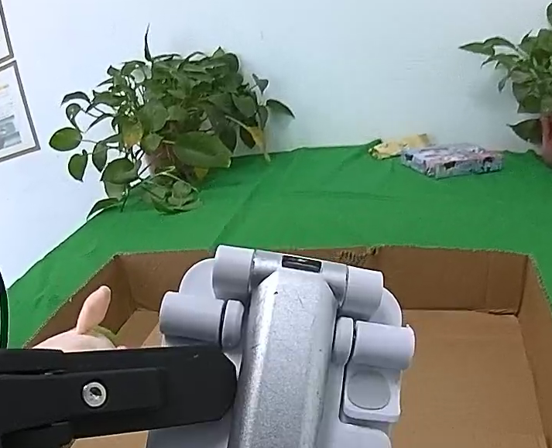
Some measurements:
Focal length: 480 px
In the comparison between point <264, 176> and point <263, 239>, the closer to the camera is point <263, 239>.
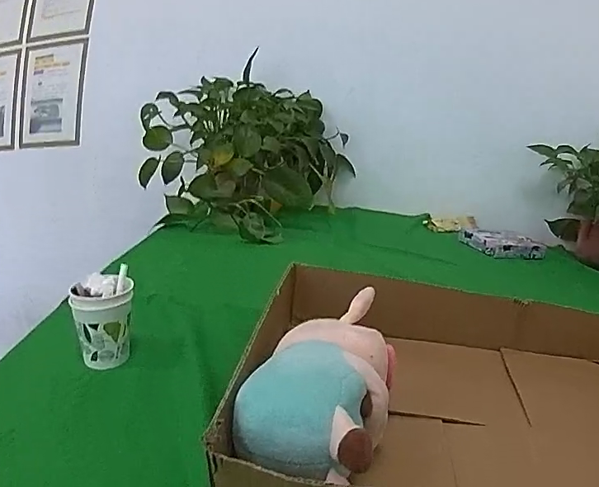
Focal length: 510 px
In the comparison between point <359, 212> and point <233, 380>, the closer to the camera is point <233, 380>.
